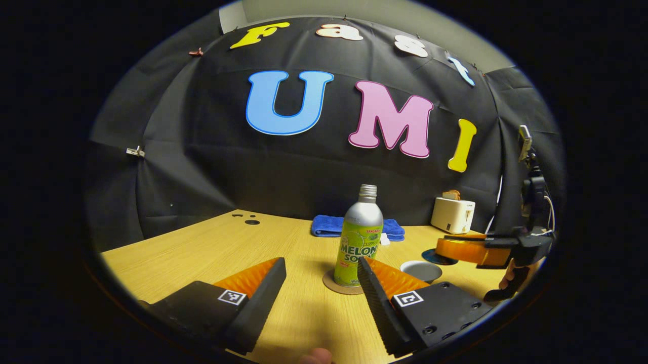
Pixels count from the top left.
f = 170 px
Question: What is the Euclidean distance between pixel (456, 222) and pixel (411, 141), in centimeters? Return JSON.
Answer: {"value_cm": 42.6}

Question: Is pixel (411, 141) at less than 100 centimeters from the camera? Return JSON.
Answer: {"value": true}

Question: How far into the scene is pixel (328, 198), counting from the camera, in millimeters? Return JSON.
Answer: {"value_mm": 593}

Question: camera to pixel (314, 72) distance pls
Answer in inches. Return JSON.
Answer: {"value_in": 19.9}

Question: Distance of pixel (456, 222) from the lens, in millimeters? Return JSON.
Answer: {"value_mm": 483}

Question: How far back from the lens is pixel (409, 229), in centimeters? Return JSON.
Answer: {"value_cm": 58.4}

